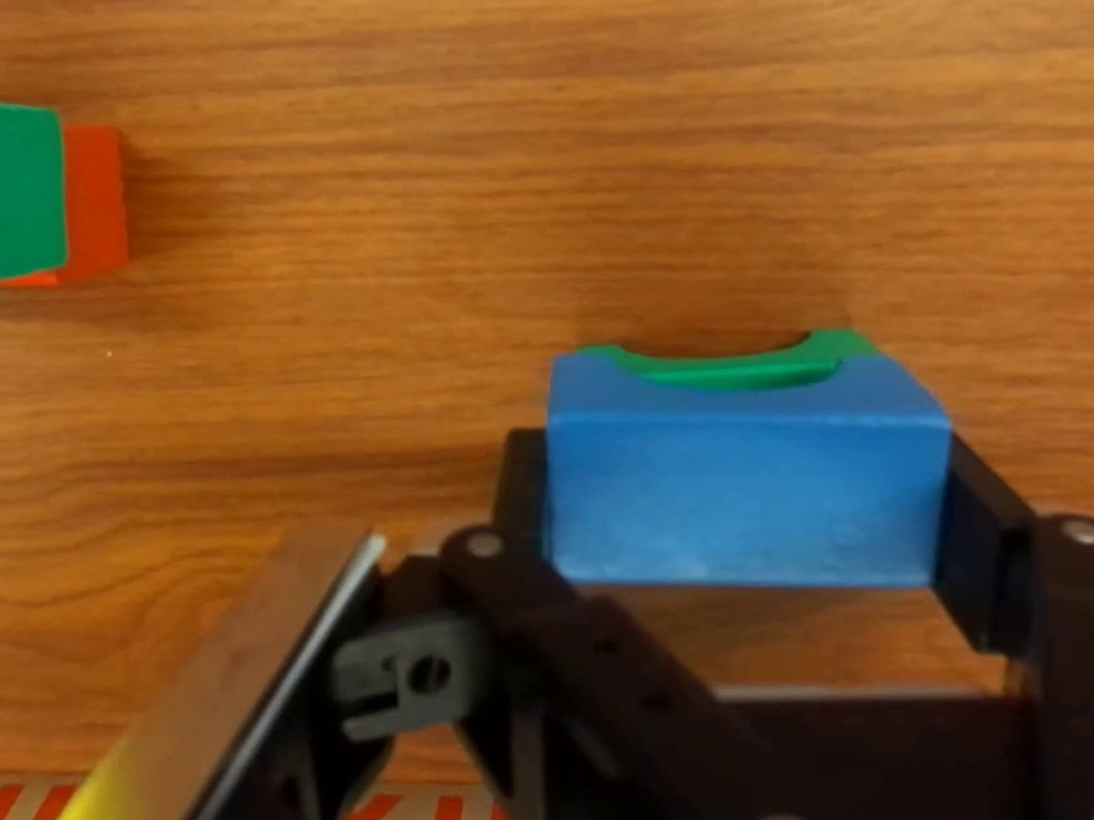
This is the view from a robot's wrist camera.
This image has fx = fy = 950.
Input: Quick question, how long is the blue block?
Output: 63 mm.
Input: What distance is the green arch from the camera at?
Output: 189 mm.
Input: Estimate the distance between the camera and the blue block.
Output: 150 mm.
